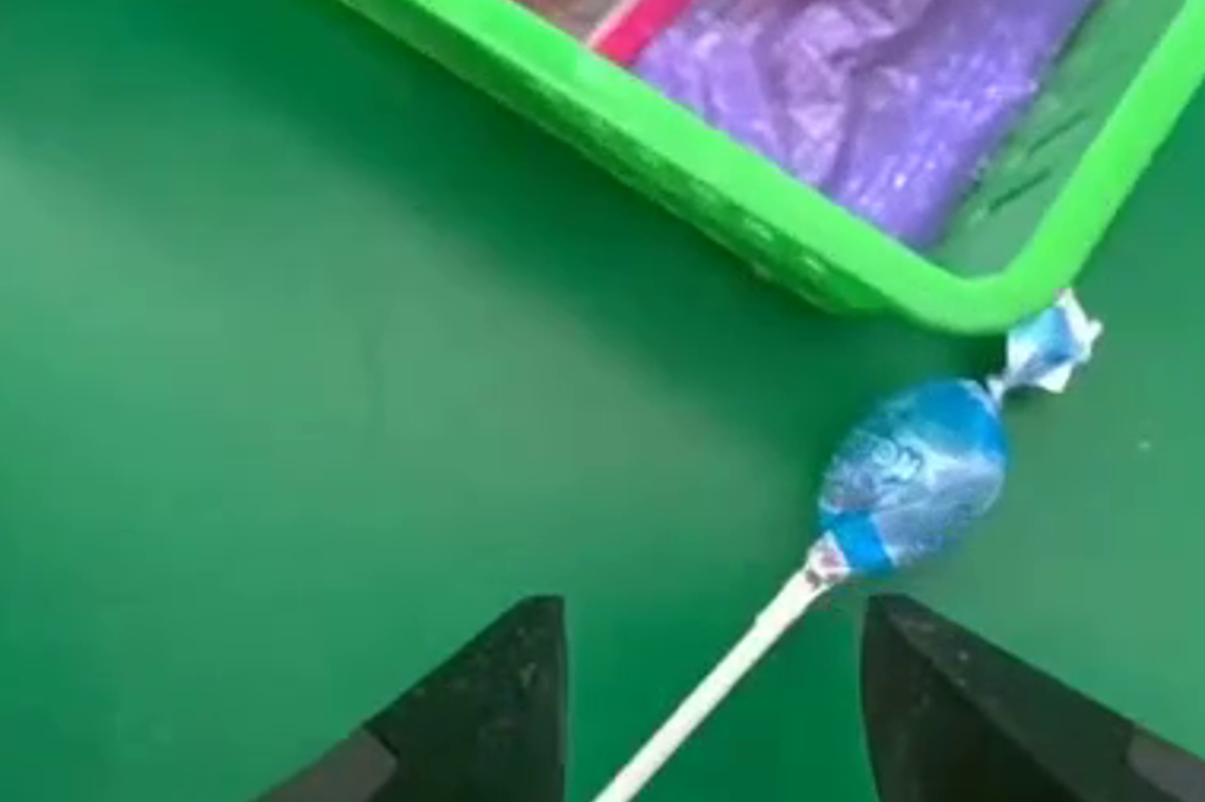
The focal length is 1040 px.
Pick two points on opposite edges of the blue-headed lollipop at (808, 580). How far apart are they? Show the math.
Actual span: about 8.8 cm
Edges: (606, 783), (1079, 310)
Apparent span = sqrt((1079 - 606)^2 + (783 - 310)^2) = 669 px
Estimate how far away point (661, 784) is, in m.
0.136
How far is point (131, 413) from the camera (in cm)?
14.9
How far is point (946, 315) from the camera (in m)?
0.082
